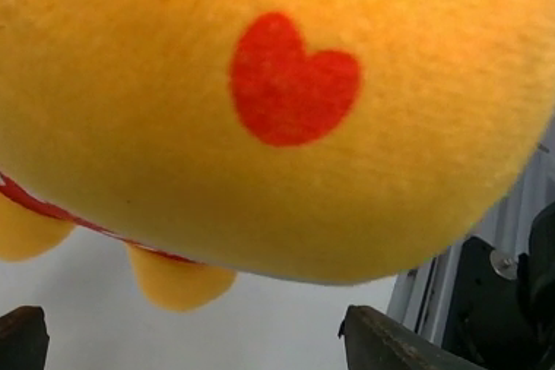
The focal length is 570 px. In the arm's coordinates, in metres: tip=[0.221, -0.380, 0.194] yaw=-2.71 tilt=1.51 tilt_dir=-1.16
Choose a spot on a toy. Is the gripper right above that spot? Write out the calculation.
Toy: at (276, 85)
Going straight down, the gripper lands at: (194, 316)
Offset right in the picture ~ -0.018 m (measured in the arm's xy plane; from this camera angle, the point appears right of the landing spot)
Offset up in the picture ~ -0.018 m (measured in the arm's xy plane; from this camera angle, the point appears above the landing spot)
Picture right, in the arm's axes = (cos(yaw), sin(yaw)) = (cos(-2.71), sin(-2.71)) = (-0.908, -0.418)
Picture up, in the arm's axes = (-sin(yaw), cos(yaw)) = (0.418, -0.908)
Move = offset right * picture right + offset up * picture up = -0.018 * (-0.908, -0.418) + (-0.018) * (0.418, -0.908) = (0.009, 0.024) m
Target = tip + move = (0.221, -0.380) + (0.009, 0.024) = (0.230, -0.356) m
Distance to move = sqrt(0.009**2 + 0.024**2) = 0.026 m
Lined up (within 0.02 m)? 0.026 >= 0.02, so no
